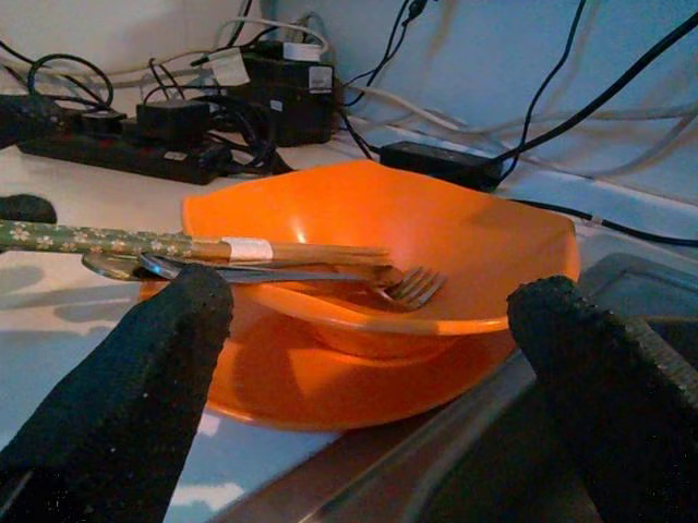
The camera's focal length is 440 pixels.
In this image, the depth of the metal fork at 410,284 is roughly 27.1 centimeters.
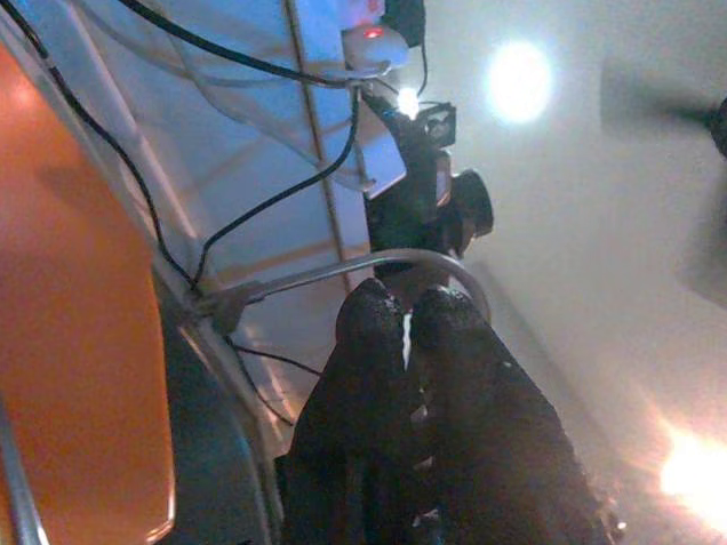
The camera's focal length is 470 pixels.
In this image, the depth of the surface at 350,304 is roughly 8.4 centimeters.
